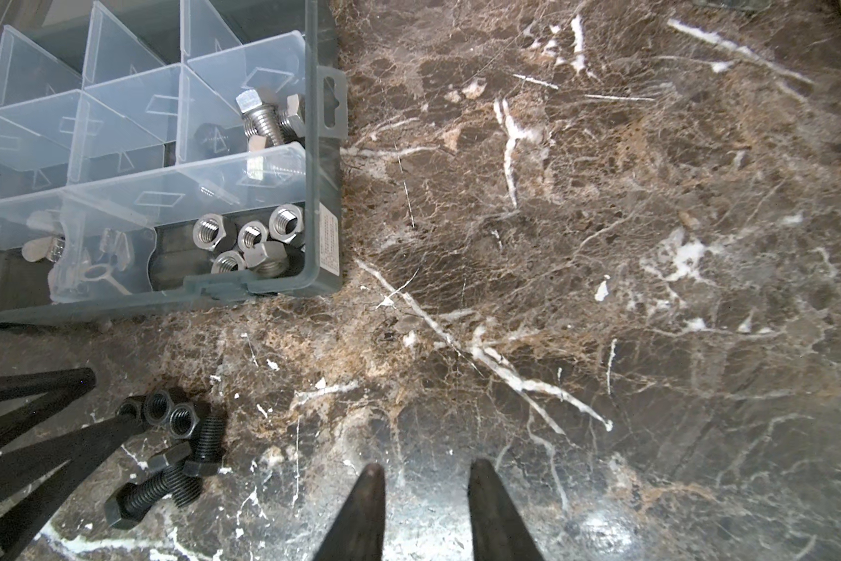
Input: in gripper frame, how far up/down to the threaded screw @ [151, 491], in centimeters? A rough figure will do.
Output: The up/down move of the end effector in its own frame that lines it up with the threaded screw @ [151, 491] is 10 centimeters down.
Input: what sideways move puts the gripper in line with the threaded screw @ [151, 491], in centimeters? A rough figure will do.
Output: 17 centimeters to the left to line up with the threaded screw @ [151, 491].
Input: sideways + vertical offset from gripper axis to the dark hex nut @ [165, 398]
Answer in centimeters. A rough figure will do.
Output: The sideways and vertical offset from the gripper's axis to the dark hex nut @ [165, 398] is 17 centimeters to the left and 7 centimeters down.
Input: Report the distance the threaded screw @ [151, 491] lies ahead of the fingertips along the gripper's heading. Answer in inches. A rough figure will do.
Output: I'd say 3 inches.
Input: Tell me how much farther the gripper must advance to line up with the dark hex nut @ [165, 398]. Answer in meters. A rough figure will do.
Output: Around 0.10 meters forward.
